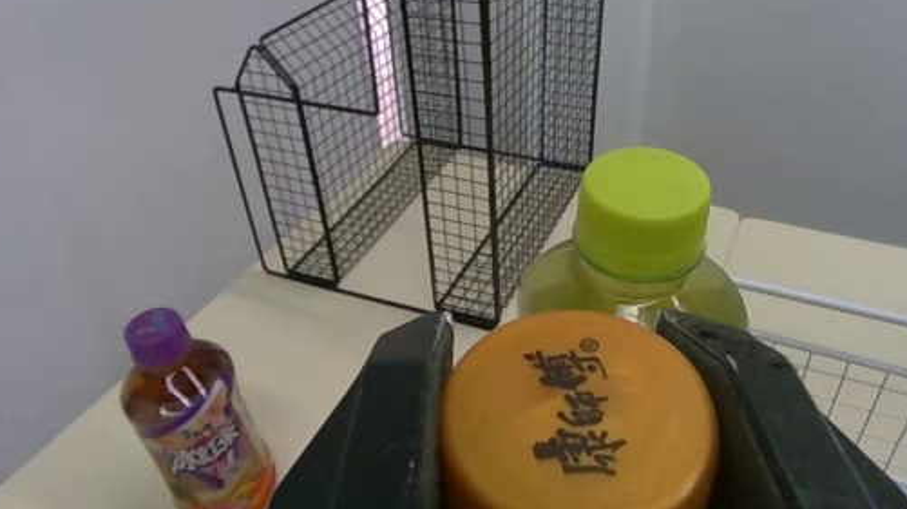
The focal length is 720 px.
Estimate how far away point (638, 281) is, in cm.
14.9
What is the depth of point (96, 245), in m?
0.685
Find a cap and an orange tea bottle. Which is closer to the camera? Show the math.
Cap: at (643, 205), depth ≈ 14.7 cm
Orange tea bottle: at (185, 408), depth ≈ 38.0 cm
Depths: 14.7 < 38.0
Closer: cap
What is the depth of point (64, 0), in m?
0.594
